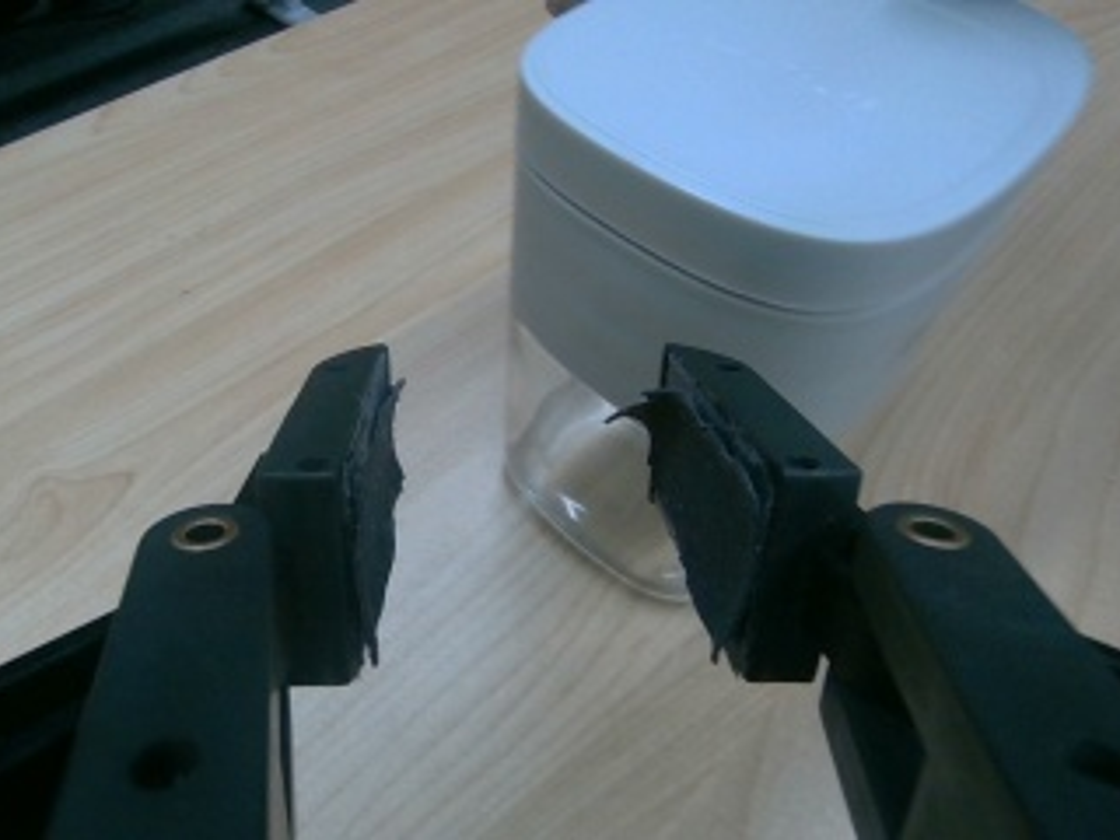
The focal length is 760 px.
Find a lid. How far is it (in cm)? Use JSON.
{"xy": [799, 141], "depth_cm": 10.7}
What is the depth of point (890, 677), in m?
0.07
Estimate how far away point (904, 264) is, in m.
0.10
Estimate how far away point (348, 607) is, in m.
0.08
